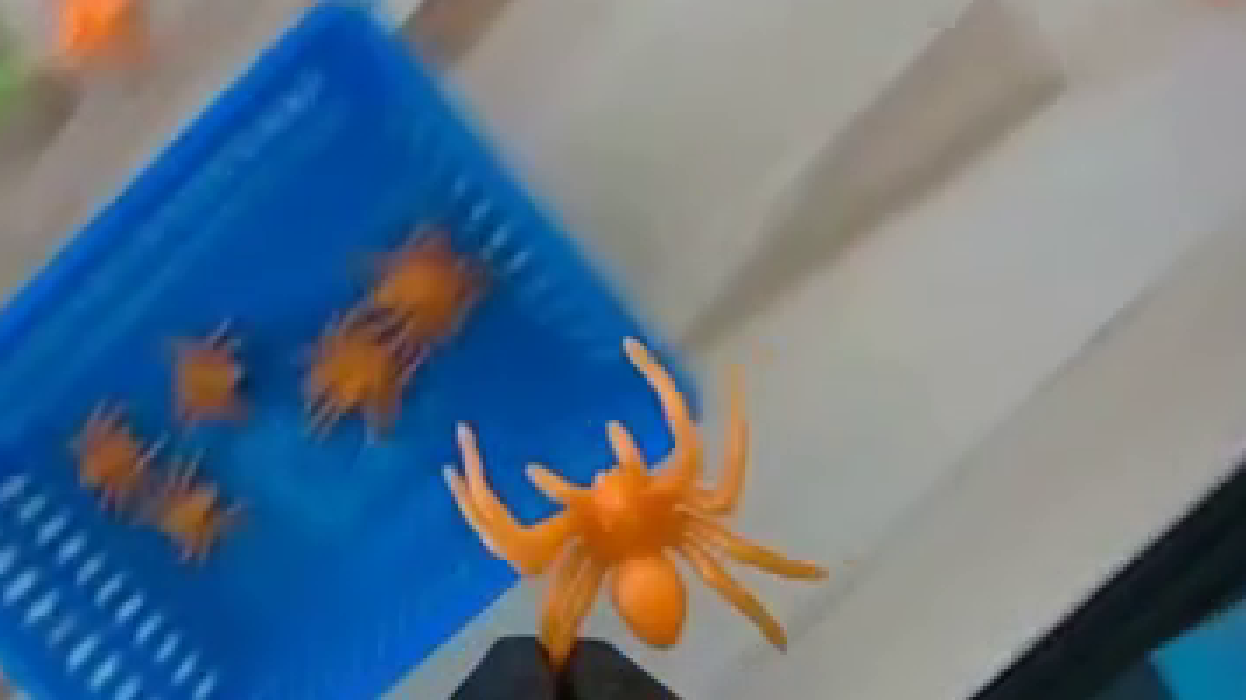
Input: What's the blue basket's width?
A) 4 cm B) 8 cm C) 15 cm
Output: C)
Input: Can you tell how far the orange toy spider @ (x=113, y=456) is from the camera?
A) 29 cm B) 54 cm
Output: A)
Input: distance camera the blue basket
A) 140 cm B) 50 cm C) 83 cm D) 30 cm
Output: D)
